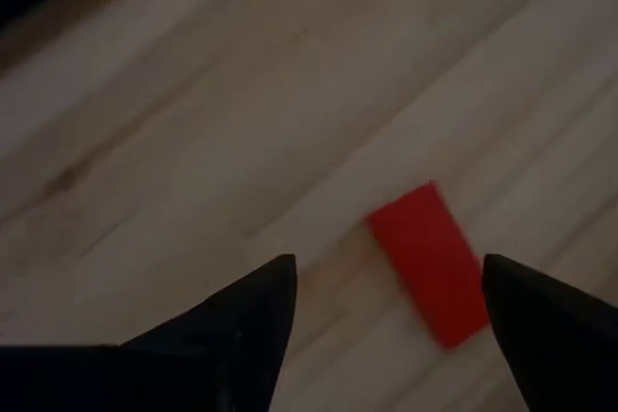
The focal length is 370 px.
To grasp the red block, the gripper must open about 3 centimetres.
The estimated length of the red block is 6 centimetres.
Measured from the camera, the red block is 16 centimetres away.
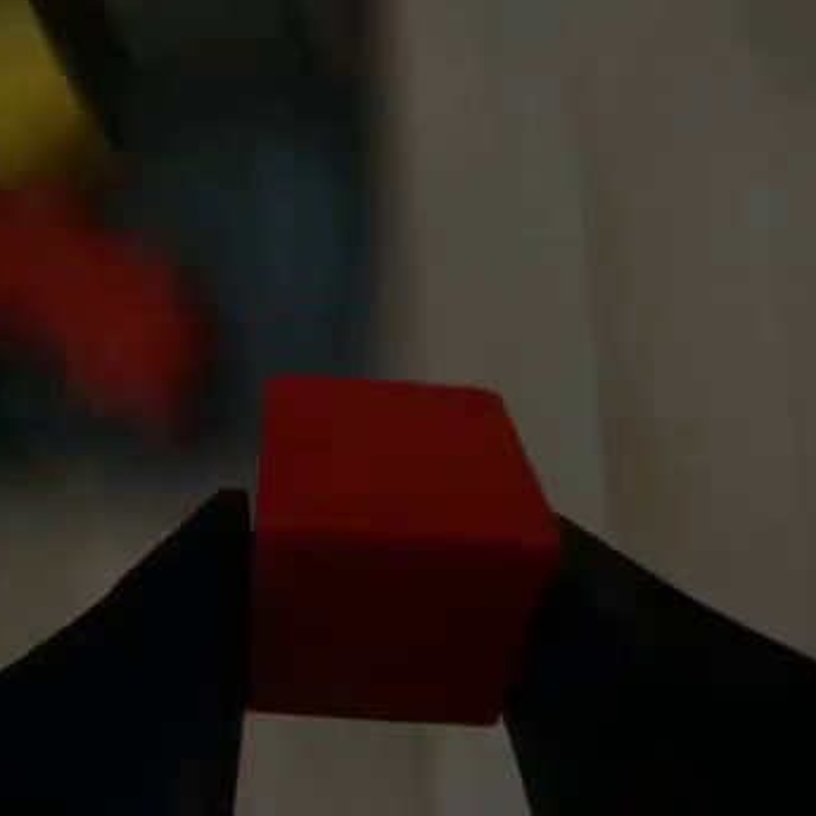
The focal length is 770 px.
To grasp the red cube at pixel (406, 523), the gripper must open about 3 centimetres.
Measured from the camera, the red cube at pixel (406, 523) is 8 centimetres away.
